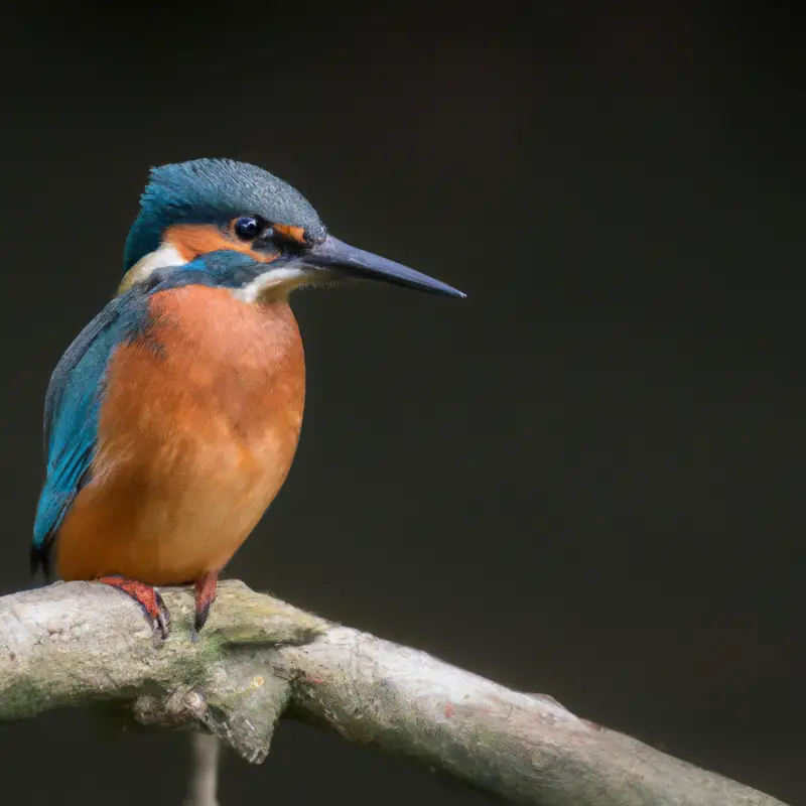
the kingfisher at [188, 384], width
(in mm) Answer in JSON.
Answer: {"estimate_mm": 55}
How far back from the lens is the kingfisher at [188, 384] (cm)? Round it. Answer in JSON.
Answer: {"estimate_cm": 40}
